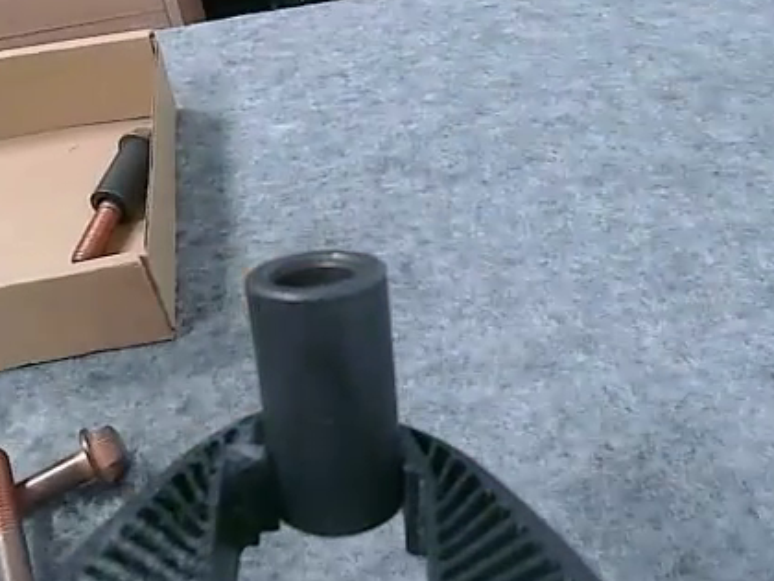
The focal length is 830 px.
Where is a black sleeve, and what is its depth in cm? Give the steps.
Pixel: (323, 388)
Edge pixels: (313, 252), (338, 535)
Size in pixels = sqrt((338 - 313)^2 + (535 - 252)^2) = 284 px
Actual size ≈ 4.2 cm
Depth = focal length * actual size / size in pixels = 830 * 4.2 / 284 = 12.3 cm
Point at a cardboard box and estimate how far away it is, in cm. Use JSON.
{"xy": [8, 314], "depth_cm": 27.1}
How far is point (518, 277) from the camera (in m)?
0.284
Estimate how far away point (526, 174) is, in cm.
31.3
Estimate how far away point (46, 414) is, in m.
0.276
